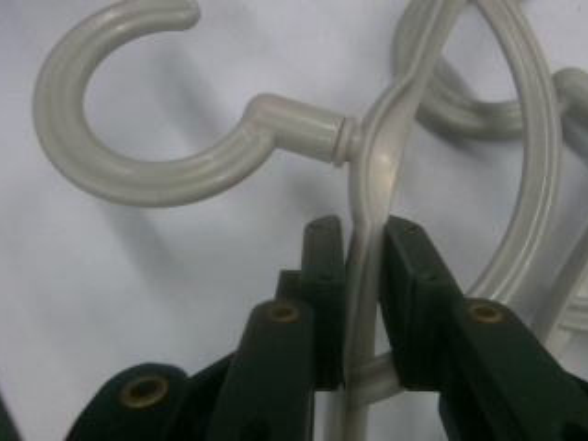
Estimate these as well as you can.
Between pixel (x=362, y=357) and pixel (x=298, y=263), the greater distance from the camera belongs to pixel (x=298, y=263).
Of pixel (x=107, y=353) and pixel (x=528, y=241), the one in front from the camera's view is pixel (x=528, y=241).
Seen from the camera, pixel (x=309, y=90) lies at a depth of 143 mm.
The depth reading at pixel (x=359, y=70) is 141 mm.
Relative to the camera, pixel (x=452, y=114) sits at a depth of 132 mm.
